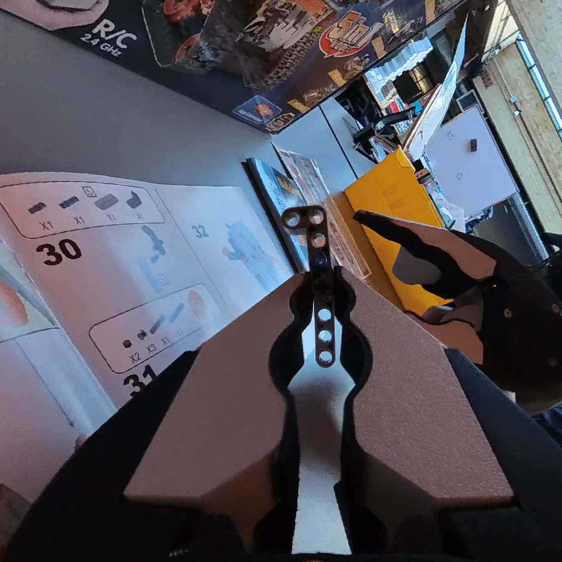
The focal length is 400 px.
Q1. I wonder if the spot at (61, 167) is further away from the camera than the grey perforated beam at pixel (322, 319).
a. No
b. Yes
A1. b. Yes

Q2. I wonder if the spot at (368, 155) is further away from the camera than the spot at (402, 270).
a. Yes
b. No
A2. a. Yes

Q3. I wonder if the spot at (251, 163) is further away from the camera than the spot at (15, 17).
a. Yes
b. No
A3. a. Yes

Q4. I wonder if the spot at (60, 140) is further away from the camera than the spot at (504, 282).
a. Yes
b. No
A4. b. No

